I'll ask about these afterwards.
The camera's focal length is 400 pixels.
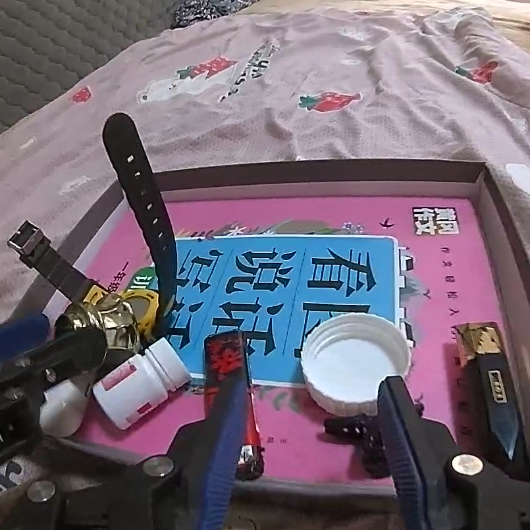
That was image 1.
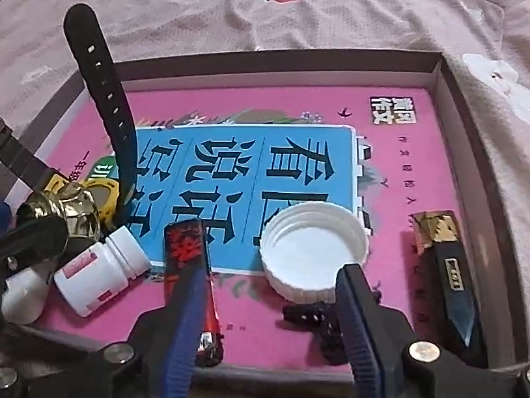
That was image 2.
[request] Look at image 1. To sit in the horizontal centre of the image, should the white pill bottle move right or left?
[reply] right
